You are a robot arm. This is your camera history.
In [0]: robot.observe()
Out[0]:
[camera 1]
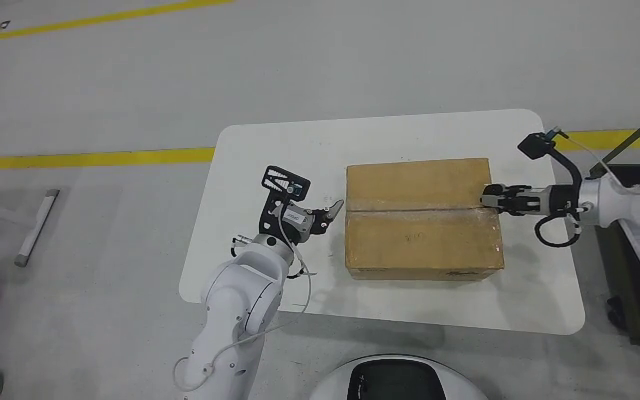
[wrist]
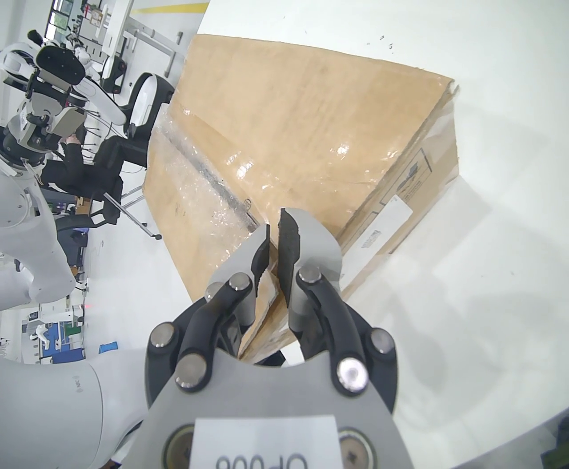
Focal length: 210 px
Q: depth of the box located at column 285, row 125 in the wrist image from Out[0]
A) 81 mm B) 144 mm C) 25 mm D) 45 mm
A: B)
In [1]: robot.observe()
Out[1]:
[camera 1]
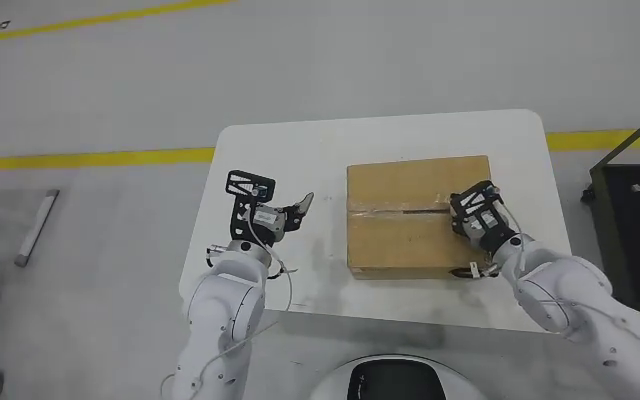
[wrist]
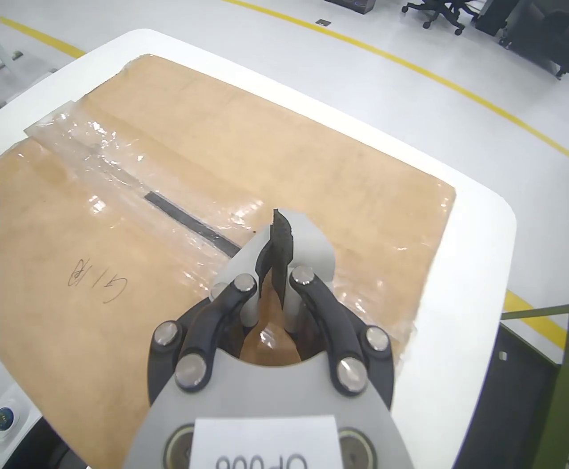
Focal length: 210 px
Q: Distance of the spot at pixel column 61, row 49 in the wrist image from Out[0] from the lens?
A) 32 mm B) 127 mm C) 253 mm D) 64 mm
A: C)
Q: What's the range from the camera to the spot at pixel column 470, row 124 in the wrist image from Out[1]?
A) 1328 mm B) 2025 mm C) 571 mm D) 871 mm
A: A)
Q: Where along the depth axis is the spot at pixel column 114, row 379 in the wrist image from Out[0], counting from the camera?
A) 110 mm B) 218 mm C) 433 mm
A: C)
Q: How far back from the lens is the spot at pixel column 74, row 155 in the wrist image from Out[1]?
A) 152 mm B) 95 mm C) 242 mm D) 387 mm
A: A)
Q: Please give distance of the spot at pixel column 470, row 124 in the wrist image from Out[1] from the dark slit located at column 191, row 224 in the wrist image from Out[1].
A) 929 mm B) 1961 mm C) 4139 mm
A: B)
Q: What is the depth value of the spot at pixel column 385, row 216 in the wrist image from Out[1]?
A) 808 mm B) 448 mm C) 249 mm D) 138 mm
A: D)
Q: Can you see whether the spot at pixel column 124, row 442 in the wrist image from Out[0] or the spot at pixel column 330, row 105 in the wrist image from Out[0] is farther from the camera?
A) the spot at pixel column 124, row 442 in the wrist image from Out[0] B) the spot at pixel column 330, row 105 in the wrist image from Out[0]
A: A)
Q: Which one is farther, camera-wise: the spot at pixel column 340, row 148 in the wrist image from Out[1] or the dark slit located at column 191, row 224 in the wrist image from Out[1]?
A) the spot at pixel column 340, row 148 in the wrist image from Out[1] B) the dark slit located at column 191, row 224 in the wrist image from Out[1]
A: A)
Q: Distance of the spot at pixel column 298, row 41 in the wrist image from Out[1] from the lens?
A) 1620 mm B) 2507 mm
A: A)
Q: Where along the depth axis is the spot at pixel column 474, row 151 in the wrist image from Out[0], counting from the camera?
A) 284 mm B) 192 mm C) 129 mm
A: B)
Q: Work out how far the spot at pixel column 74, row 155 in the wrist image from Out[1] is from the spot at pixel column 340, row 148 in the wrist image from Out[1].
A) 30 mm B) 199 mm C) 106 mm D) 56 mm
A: B)
